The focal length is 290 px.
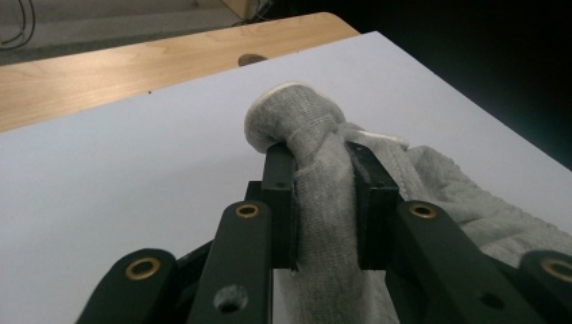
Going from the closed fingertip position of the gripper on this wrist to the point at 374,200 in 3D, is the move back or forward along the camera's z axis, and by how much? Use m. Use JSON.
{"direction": "back", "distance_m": 0.036}

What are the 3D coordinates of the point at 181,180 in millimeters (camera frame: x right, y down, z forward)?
(-81, 14, 226)

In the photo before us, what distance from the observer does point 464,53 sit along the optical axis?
2.642ft

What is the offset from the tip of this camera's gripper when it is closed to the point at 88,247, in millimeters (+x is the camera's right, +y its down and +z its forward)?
(-132, 45, 66)

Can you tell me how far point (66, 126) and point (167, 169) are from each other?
0.086 m

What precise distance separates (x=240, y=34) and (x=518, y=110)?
70.5cm

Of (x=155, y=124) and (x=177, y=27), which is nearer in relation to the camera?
(x=155, y=124)

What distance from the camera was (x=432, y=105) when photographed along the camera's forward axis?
0.397m

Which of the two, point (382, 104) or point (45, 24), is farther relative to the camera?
point (45, 24)

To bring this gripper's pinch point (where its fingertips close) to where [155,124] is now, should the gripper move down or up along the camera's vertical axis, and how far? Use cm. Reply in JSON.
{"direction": "up", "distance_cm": 4.0}

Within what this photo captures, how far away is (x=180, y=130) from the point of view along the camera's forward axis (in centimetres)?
25.5

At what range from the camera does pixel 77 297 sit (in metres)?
0.163

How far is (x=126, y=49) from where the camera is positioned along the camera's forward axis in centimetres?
33.0

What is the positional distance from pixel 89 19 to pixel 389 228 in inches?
69.90

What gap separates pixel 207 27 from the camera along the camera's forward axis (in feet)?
5.310

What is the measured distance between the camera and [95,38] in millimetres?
1323

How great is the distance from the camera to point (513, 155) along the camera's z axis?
0.376m

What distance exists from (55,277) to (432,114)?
0.412m

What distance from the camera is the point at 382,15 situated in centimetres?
103.0

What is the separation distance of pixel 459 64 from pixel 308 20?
557mm

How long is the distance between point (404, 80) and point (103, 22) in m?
1.550

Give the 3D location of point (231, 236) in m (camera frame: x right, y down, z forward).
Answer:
(-0.012, 0.016, 0.064)

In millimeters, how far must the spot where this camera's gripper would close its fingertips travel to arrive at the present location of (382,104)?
287

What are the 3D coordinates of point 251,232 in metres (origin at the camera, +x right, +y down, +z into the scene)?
(-0.008, 0.016, 0.065)

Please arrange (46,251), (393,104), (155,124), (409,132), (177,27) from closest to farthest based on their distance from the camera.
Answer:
(46,251), (155,124), (409,132), (393,104), (177,27)

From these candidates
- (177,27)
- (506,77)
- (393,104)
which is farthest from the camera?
(177,27)

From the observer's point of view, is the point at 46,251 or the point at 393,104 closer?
the point at 46,251
